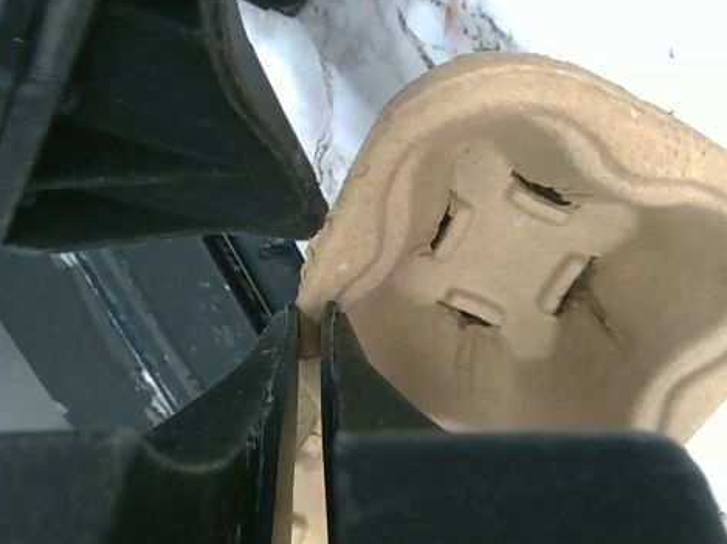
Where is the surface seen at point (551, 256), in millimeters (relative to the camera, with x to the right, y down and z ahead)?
(53, -4, 173)

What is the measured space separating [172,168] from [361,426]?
6.9 cm

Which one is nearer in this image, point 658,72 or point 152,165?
point 152,165

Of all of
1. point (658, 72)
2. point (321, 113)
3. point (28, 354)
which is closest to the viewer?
point (658, 72)

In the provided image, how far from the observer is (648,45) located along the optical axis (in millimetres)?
192

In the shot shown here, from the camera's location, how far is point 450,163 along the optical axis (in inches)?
5.96

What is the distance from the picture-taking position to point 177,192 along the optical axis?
5.20 inches

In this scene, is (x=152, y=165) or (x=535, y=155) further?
(x=535, y=155)

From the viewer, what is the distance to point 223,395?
0.092 m

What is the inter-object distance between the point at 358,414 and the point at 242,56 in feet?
0.194

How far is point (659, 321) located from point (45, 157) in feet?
0.468

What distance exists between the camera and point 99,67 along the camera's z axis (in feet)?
0.313

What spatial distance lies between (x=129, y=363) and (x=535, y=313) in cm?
19.4

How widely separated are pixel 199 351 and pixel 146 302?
0.032 metres

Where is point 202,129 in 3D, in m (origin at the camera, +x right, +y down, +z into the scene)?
(-0.031, -0.027, 0.114)

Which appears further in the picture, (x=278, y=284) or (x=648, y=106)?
(x=278, y=284)

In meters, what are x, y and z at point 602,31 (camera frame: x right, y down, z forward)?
(0.076, -0.077, 0.193)

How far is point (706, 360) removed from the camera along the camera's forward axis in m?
0.143

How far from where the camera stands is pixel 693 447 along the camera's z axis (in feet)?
0.794

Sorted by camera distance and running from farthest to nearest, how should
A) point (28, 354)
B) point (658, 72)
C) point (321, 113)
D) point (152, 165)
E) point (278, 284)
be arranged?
point (28, 354)
point (278, 284)
point (321, 113)
point (658, 72)
point (152, 165)

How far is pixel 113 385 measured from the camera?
0.291m

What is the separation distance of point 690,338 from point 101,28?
13.9cm

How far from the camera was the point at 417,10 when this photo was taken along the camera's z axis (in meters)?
0.202
